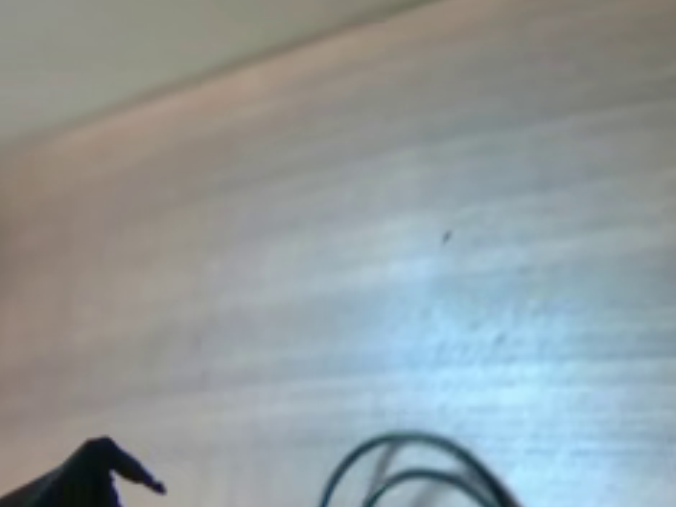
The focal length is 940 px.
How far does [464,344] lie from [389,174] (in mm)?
124

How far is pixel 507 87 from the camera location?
20.87 inches

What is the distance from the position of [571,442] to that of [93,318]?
0.452m

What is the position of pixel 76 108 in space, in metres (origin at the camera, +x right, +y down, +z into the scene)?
(-0.213, -0.125, 0.850)

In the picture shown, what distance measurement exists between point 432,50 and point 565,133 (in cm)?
12.3

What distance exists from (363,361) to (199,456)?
0.517 feet

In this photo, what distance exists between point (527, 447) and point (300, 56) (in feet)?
1.083

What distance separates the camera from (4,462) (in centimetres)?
85.0

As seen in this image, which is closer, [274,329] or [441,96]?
[441,96]

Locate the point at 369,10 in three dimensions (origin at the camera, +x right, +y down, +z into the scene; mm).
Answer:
(22, -161, 619)

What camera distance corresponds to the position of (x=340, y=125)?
629mm

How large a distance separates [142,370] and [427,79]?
313mm

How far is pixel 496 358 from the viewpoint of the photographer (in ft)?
1.660

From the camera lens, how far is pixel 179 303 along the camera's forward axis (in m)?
0.721

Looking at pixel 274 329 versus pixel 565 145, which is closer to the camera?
pixel 565 145

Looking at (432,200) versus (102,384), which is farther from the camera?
(102,384)

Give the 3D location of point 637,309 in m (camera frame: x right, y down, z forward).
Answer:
(0.147, 0.029, 0.447)

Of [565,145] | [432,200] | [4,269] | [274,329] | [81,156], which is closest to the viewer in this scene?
[565,145]

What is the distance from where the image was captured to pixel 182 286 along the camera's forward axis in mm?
723

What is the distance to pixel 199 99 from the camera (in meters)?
0.753

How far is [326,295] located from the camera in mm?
610

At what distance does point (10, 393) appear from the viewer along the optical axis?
2.850 ft

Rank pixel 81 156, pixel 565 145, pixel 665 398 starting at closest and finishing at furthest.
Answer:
pixel 665 398, pixel 565 145, pixel 81 156
